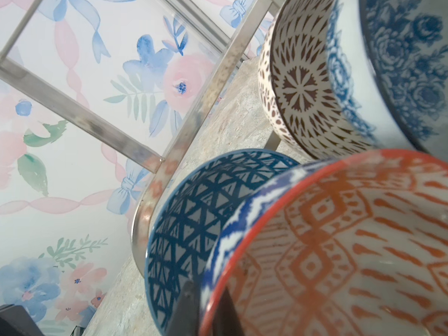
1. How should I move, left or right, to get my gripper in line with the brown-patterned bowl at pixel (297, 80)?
right
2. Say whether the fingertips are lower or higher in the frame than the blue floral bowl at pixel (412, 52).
lower
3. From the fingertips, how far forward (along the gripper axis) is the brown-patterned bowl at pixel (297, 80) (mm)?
138 millimeters
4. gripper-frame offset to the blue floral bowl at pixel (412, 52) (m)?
right: 0.119 meters, up: 0.069 meters and forward: 0.097 meters
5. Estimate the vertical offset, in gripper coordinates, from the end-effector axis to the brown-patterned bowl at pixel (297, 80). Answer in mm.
up: 45 millimeters
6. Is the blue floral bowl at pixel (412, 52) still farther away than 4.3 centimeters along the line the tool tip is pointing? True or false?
true
